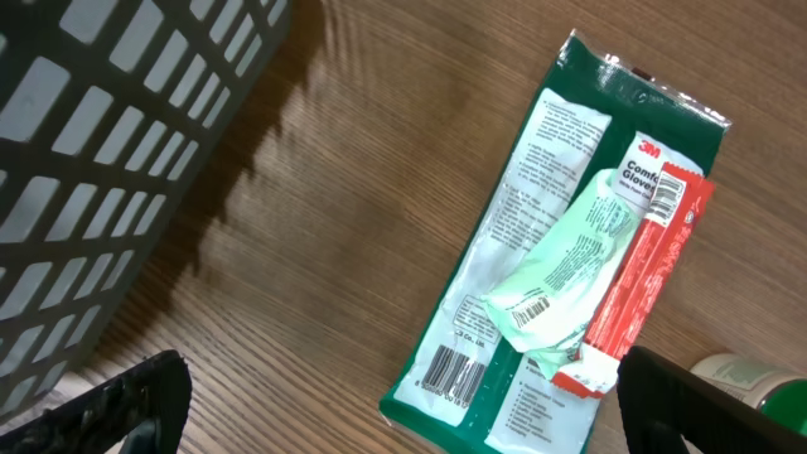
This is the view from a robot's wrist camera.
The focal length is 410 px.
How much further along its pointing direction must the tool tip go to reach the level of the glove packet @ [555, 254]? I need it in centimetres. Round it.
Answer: 15 centimeters.
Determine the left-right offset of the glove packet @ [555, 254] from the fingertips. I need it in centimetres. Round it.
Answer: It's 9 centimeters to the right.
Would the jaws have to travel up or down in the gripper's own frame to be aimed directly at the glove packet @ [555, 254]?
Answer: Move the gripper down.
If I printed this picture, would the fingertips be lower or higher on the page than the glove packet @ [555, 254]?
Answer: In the picture, the fingertips appear lower than the glove packet @ [555, 254].
